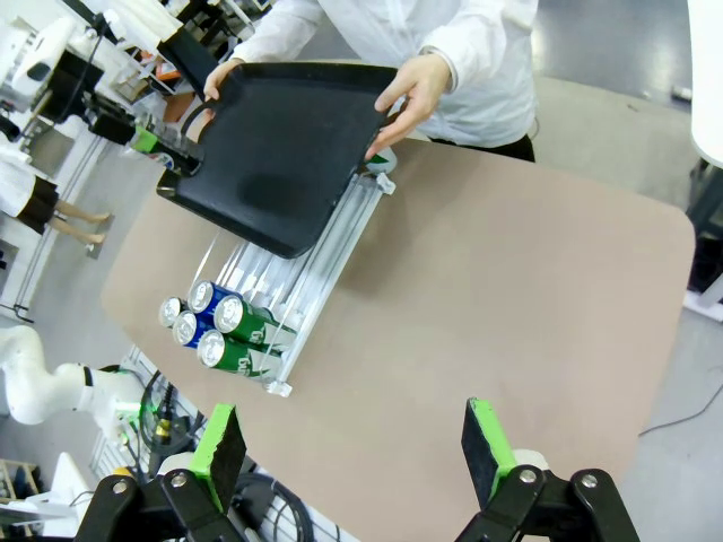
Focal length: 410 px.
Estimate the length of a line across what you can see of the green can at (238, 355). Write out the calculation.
Real span ≈ 4.2 cm
Opposite edges: (232, 372), (243, 344)
Apparent span = √((243 - 232)² + (372 - 344)²) = 30 px
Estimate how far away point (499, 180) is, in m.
0.580
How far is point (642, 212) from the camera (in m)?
0.470
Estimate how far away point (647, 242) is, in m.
0.456
